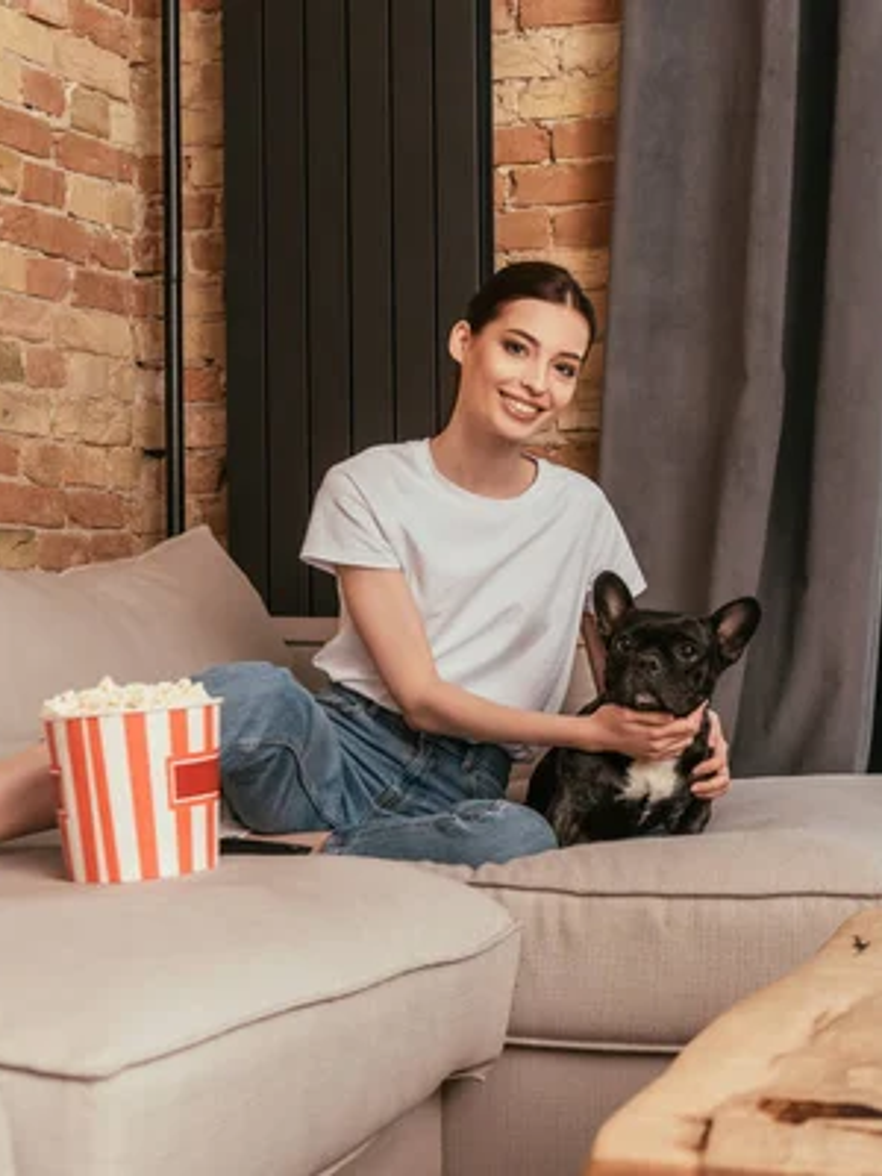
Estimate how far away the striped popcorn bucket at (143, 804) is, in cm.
179.5
